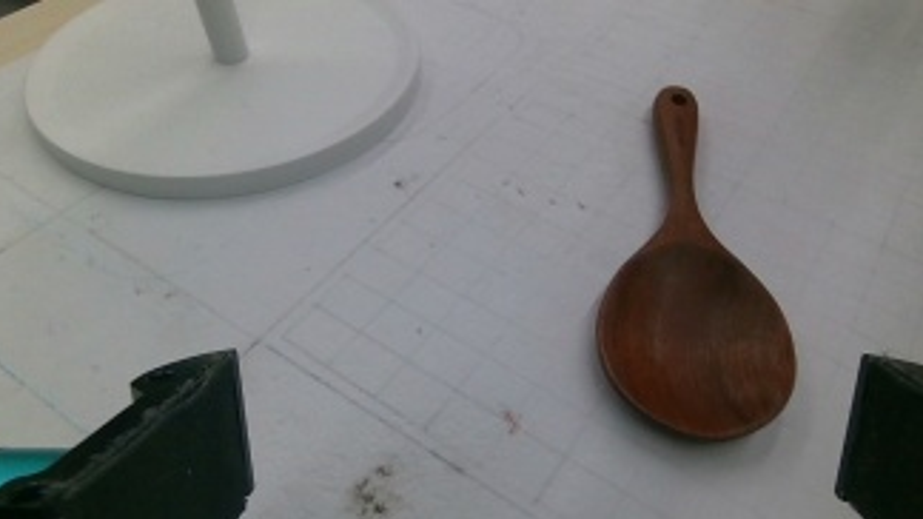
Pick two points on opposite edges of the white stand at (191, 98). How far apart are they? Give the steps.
Physical span ~ 19.6 cm
Edges: (27, 98), (411, 98)
Span in pixels = 411 - 27 = 384 px
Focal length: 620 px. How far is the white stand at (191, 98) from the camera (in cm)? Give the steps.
Distance = focal length * physical span / span in pixels = 620 * 19.6 / 384 = 31.6 cm
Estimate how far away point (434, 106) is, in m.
0.336
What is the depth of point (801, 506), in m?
0.213
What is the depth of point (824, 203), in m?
0.303
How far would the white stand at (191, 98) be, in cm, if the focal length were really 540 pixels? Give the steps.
Distance = focal length * physical span / span in pixels = 540 * 19.6 / 384 = 27.6 cm
